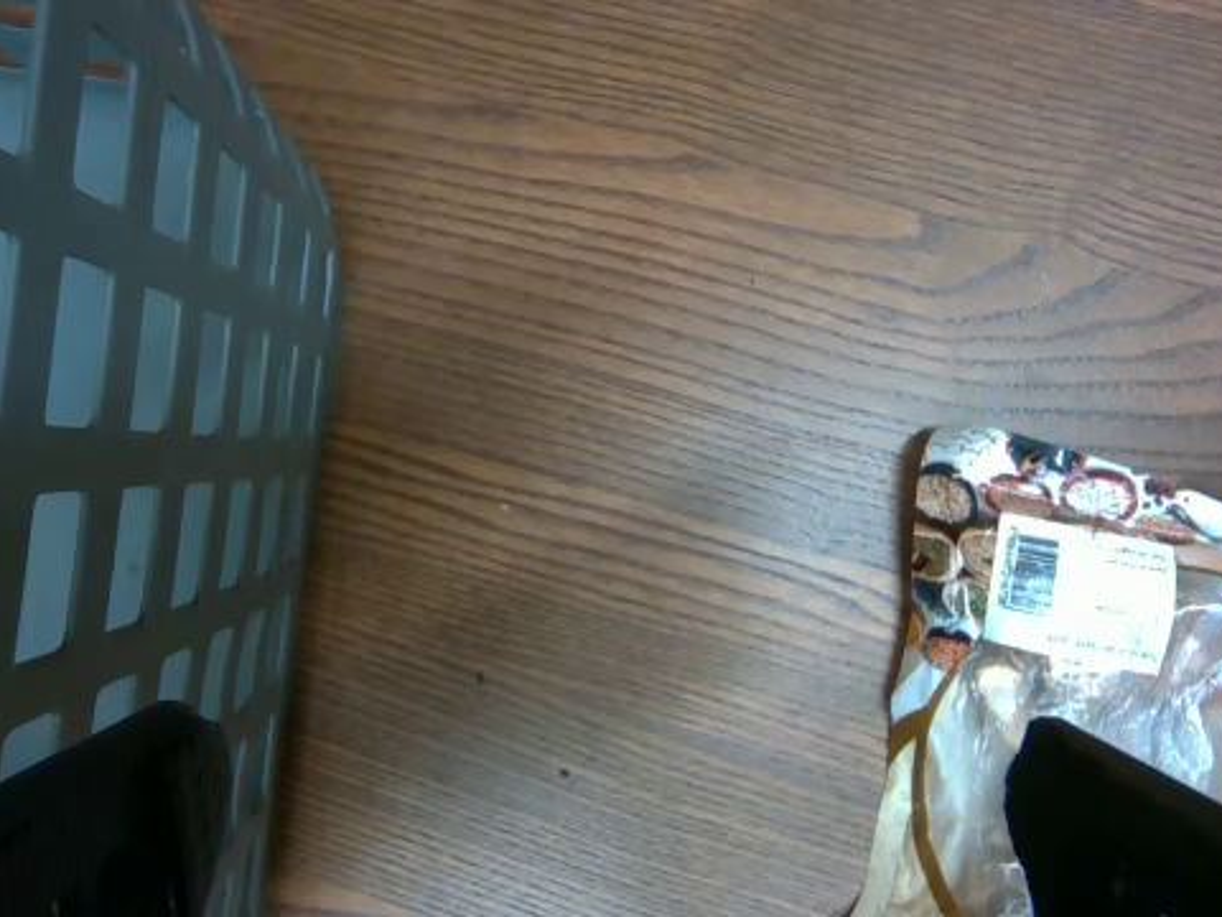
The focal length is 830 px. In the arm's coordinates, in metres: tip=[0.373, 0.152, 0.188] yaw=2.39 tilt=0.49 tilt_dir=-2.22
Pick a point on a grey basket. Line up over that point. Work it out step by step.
Grey basket: pixel (64, 266)
Going straight down, the gripper lands at: (635, 576)
Error right in the picture: about -0.084 m
Error up in the picture: about 0.064 m
Picture right, in the arm's axes = (cos(yaw), sin(yaw)) = (cos(2.39), sin(2.39)) = (-0.731, 0.683)
Picture up, in the arm's axes = (-sin(yaw), cos(yaw)) = (-0.683, -0.731)
Move = error right * picture right + error up * picture up = -0.084 * (-0.731, 0.683) + 0.064 * (-0.683, -0.731) = (0.018, -0.104) m
Goal = tip + move = (0.373, 0.152) + (0.018, -0.104) = (0.391, 0.048) m
Distance to move = sqrt(0.018^2 + (-0.104)^2) = 0.106 m
Lined up before moving (within 0.02 m)? 0.106 >= 0.02, so no
